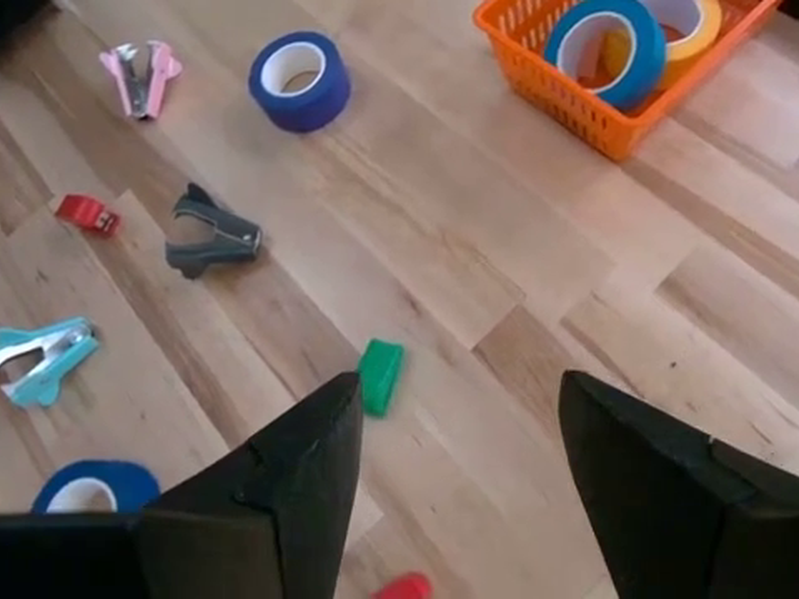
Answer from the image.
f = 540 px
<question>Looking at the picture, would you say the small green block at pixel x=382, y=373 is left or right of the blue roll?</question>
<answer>left</answer>
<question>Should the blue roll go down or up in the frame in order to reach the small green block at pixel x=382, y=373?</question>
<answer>down</answer>
